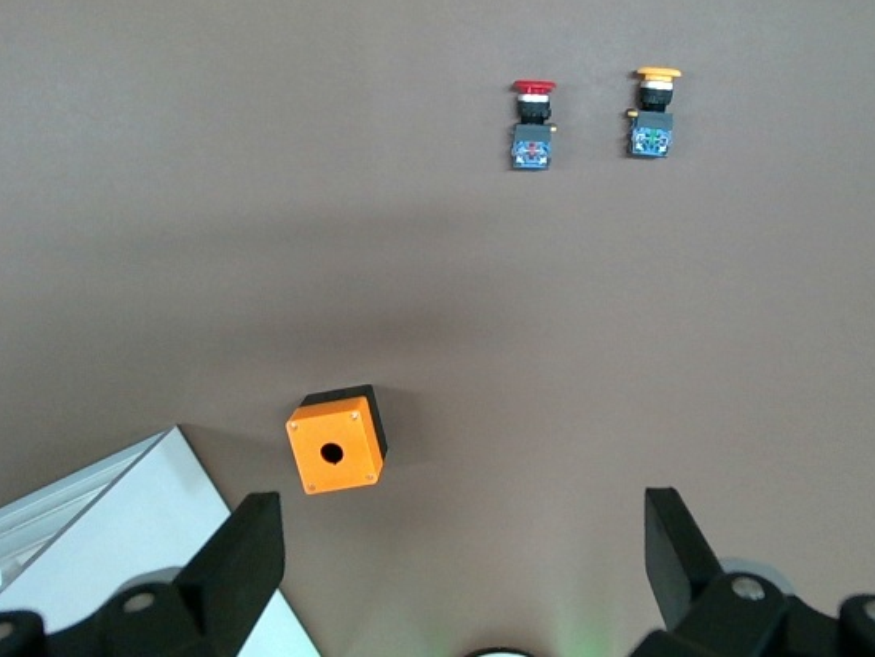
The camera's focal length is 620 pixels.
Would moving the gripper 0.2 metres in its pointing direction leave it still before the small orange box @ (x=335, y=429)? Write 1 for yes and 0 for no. 1
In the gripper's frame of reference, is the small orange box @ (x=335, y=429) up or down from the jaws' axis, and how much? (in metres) Down by 0.129 metres
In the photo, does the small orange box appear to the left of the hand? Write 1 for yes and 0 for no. 1
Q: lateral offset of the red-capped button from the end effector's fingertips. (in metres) Right by 0.035 metres
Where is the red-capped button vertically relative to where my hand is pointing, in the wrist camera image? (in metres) Up by 0.181 metres
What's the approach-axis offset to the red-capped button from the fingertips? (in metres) Approximately 0.402 metres
